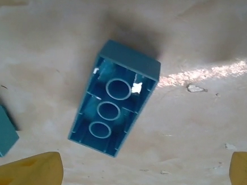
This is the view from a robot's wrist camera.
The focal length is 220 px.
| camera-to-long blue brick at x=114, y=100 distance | 4.7 inches |
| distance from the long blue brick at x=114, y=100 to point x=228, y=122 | 3.0 inches |
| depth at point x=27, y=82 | 6.0 inches |
